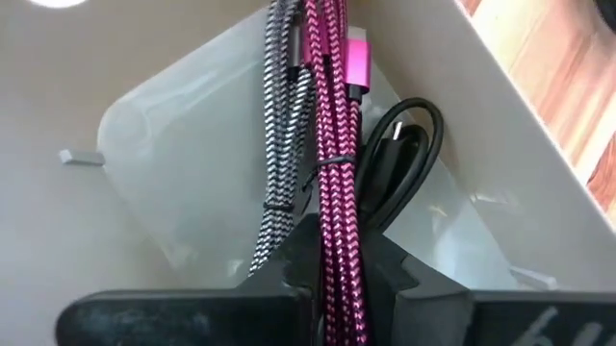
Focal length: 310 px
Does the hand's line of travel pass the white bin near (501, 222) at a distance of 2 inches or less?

nope

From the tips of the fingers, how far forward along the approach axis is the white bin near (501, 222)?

roughly 0.021 meters

